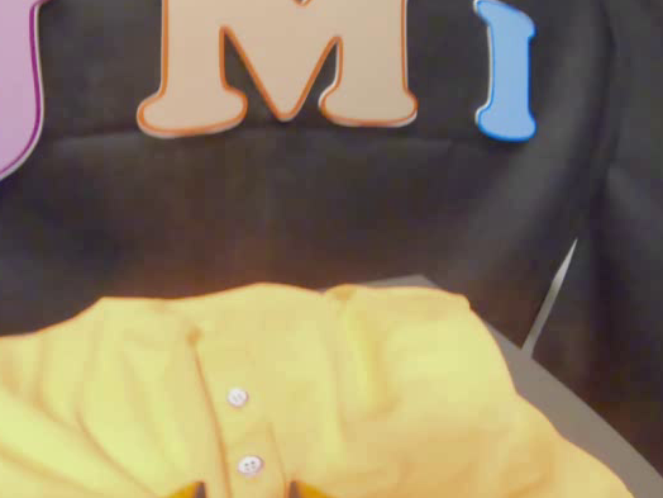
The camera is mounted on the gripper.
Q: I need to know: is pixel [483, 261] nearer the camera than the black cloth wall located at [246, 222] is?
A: no
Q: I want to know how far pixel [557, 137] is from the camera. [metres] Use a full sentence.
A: The depth of pixel [557, 137] is 0.653 m.
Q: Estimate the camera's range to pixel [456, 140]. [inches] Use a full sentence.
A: From where the picture was taken, pixel [456, 140] is about 22.6 in away.
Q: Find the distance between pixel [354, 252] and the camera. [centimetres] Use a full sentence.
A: Seen from the camera, pixel [354, 252] lies at a depth of 59.2 cm.
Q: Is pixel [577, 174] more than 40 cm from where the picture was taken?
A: yes
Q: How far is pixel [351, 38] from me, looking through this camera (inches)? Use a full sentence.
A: Pixel [351, 38] appears at a camera distance of 17.2 in.
